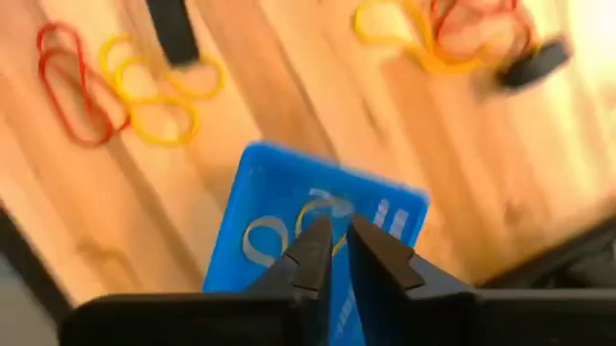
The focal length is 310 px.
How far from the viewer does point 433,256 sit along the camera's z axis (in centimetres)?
25.7

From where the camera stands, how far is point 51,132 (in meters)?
0.21

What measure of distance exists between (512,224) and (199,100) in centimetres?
26.7

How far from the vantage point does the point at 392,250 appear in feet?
0.25

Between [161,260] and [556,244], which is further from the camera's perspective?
[556,244]

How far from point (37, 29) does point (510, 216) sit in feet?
1.22

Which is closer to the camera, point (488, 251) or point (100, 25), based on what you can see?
point (100, 25)

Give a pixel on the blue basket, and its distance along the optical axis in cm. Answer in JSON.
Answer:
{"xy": [288, 192], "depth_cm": 23.4}

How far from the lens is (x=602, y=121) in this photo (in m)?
0.25

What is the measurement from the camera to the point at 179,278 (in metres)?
0.24

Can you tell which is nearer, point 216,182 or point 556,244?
point 216,182

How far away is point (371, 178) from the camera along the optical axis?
182 millimetres

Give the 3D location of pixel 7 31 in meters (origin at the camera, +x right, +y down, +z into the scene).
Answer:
(-0.200, -0.094, 0.202)

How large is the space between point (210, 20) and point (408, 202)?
7.08 inches

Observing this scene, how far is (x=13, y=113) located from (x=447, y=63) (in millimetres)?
307

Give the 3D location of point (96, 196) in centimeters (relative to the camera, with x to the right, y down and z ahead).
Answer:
(-15.8, 1.6, 22.4)

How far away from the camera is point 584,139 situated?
25.3cm

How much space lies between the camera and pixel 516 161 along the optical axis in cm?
25.1
